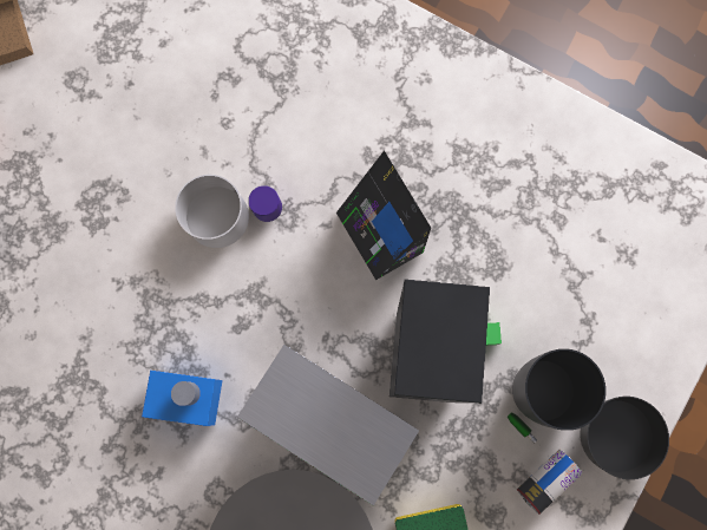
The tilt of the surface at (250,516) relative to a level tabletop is 24 degrees.
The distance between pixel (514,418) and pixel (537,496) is 81mm.
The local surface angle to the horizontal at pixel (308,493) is 22 degrees.
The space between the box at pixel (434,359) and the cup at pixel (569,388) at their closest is 58mm.
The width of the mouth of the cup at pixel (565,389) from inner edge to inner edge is 72mm.
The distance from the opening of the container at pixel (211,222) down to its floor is 45mm.
